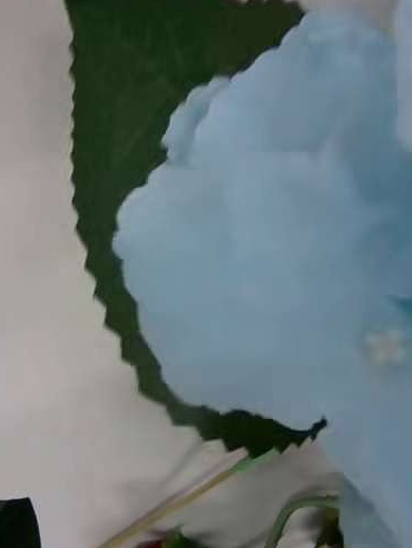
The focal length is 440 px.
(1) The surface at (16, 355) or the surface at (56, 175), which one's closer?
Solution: The surface at (56, 175).
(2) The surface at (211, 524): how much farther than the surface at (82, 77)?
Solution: About 9.6 centimetres.
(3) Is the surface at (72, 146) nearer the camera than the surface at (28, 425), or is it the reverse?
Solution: The surface at (72, 146).
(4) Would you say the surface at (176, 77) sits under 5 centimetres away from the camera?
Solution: Nope.
